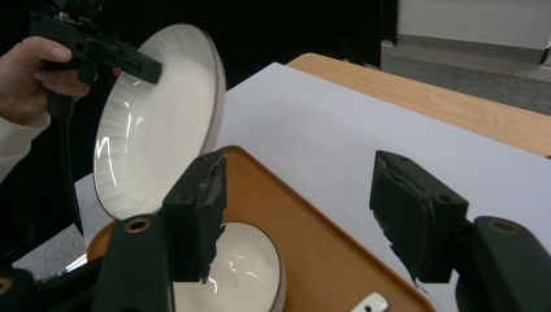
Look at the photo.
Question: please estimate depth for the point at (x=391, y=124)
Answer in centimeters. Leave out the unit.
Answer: 42

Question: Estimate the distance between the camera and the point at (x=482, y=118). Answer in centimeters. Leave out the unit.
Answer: 40

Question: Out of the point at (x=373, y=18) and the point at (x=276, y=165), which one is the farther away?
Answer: point at (x=373, y=18)

